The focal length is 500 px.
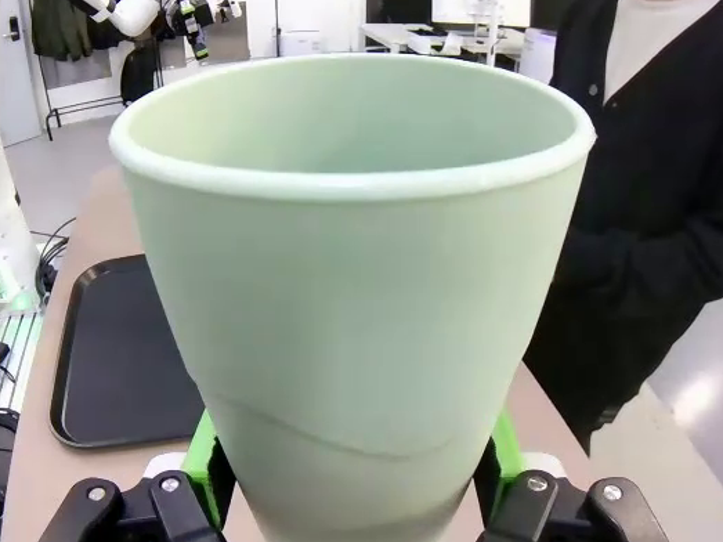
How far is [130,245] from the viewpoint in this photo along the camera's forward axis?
74.8 centimetres

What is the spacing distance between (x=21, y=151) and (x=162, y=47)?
1.44 metres

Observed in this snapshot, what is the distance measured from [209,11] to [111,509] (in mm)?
1038

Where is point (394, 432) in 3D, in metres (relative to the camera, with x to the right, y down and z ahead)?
(0.005, 0.025, 0.077)

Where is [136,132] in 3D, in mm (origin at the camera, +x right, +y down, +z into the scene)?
(-37, -23, 75)

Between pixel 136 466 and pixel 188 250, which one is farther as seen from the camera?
pixel 136 466

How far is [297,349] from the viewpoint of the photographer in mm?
65

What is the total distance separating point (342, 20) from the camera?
394.1 centimetres

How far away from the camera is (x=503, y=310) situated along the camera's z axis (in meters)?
0.07

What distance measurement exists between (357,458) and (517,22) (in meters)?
3.30

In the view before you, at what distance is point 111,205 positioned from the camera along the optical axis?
2.816 feet

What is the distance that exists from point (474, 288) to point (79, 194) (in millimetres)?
3171

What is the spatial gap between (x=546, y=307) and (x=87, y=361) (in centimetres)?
66.1

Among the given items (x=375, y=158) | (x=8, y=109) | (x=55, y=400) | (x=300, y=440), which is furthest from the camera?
(x=8, y=109)

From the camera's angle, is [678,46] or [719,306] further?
[719,306]

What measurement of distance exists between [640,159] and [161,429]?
0.65 meters

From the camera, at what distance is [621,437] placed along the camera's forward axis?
60.32 inches

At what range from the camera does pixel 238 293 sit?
0.200 feet

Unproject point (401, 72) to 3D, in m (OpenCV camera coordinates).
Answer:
(0.009, -0.046, 0.110)

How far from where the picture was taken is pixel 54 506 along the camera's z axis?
38.5 cm

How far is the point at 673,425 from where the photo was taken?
5.128ft

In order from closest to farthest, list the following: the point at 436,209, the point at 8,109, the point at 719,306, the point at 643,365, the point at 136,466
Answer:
the point at 436,209, the point at 136,466, the point at 643,365, the point at 719,306, the point at 8,109

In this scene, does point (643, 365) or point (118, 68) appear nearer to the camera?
point (643, 365)
